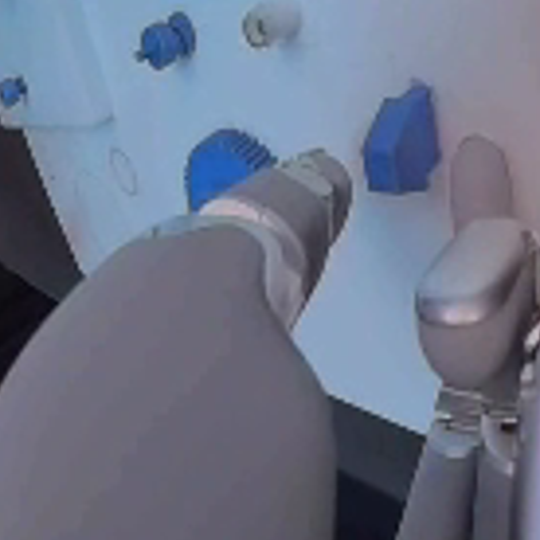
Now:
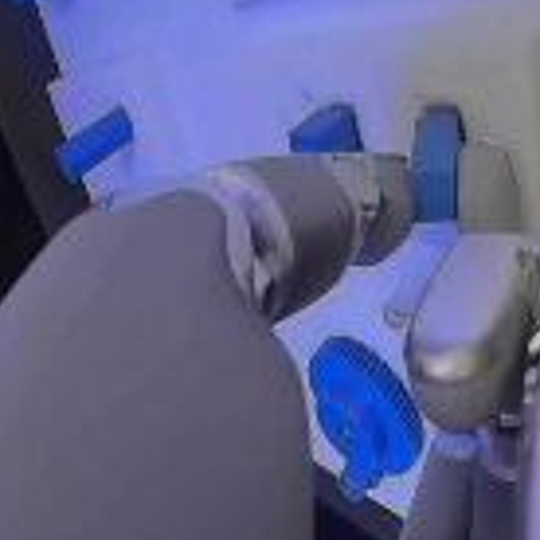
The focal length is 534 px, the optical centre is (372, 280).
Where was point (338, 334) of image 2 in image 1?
[212, 133]
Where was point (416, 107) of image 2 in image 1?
out of view
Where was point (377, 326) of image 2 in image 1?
[251, 102]
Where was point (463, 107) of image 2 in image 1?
out of view
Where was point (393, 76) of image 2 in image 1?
out of view
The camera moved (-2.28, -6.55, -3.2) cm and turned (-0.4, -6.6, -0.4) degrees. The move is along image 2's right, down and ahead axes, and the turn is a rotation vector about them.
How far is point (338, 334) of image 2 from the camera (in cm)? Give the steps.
Match in image 1: (212, 133)
Lens distortion: too large to triangulate
Estimated depth ≈ 23.2 cm
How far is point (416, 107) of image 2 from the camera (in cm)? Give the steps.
Match in image 1: out of view, so can't triangulate
Estimated depth ≈ 14.1 cm
